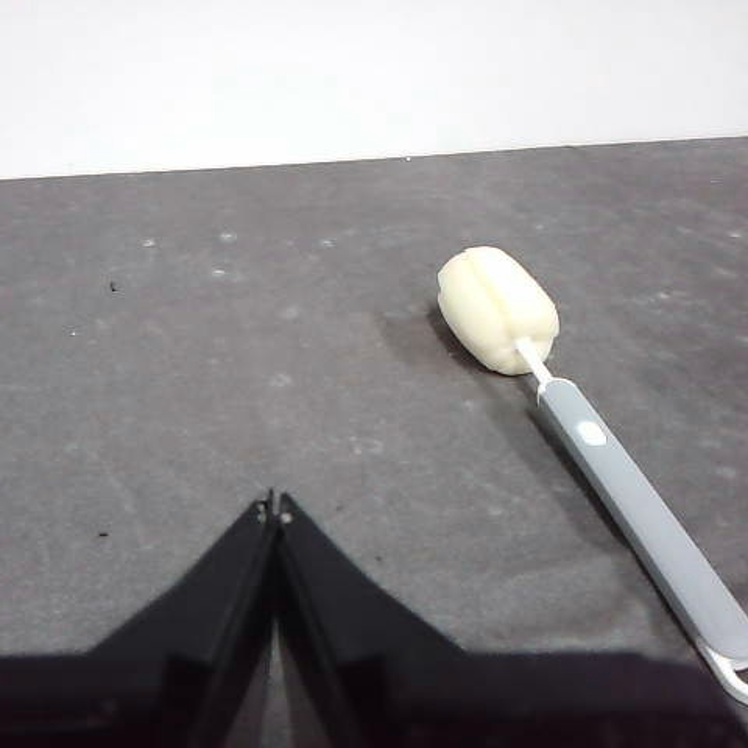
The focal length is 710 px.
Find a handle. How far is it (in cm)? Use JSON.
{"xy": [689, 583], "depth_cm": 25.7}
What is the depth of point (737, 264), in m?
0.534
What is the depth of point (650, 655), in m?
0.245
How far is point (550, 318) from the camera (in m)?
0.387
